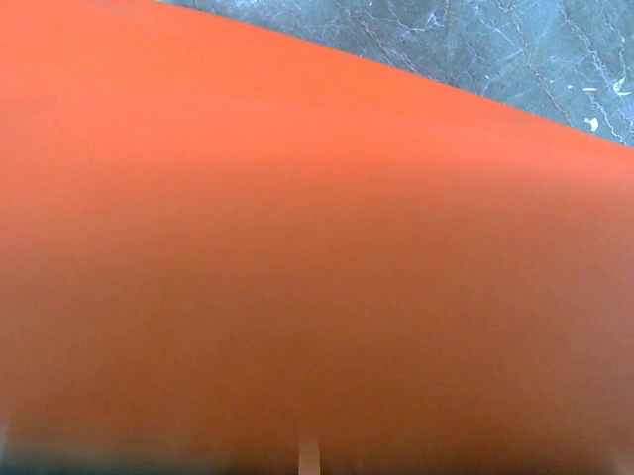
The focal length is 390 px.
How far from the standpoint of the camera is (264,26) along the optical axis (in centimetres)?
24.0

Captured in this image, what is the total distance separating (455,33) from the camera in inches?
9.34

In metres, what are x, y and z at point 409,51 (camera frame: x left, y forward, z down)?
(-0.059, 0.243, -0.117)

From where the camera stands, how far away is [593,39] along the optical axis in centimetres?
23.6

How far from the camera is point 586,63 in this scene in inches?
9.51

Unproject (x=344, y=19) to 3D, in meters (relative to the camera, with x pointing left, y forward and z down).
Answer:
(-0.018, 0.237, -0.135)

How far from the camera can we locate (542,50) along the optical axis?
240 mm

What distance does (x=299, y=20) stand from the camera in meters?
0.237

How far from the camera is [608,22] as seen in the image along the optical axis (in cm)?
23.2

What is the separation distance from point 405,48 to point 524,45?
7.3 centimetres

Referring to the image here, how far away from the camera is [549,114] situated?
0.255 m

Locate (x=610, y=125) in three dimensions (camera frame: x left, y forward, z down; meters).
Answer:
(-0.197, 0.256, -0.076)

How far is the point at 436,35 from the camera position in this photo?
0.781ft
